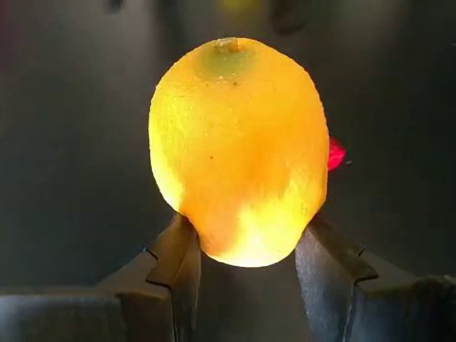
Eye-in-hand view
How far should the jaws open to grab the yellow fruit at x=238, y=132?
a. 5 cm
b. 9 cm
a
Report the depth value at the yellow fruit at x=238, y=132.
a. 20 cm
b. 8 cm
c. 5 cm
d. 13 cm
b
